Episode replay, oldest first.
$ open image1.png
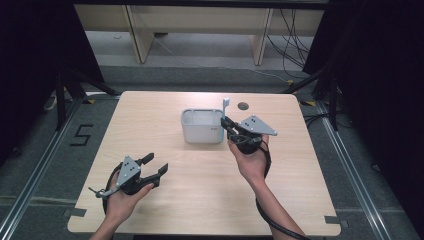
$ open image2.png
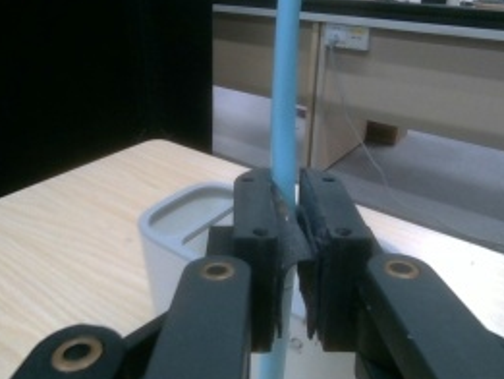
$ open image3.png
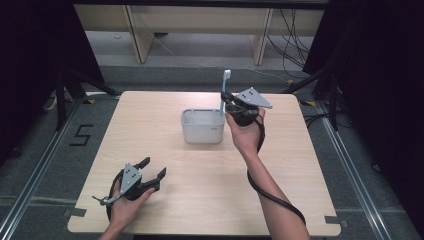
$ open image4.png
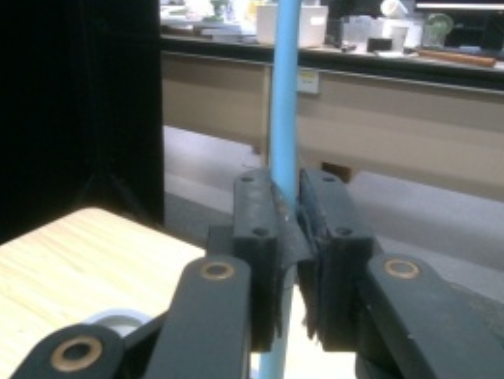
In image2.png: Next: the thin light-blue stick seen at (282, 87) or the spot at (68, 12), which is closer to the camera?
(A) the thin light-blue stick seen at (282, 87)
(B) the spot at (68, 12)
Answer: (A) the thin light-blue stick seen at (282, 87)
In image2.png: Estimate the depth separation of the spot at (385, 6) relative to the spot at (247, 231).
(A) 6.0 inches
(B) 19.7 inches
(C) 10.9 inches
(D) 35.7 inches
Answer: (D) 35.7 inches
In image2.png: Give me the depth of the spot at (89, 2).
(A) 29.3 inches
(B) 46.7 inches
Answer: (B) 46.7 inches
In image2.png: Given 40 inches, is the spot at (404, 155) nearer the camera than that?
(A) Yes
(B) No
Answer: (B) No
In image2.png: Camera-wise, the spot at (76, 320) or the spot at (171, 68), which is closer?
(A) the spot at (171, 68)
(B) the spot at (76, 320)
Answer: (B) the spot at (76, 320)
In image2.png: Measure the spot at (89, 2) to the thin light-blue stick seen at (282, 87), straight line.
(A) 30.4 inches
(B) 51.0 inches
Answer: (B) 51.0 inches
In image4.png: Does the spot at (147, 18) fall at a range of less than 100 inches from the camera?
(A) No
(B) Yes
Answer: (B) Yes
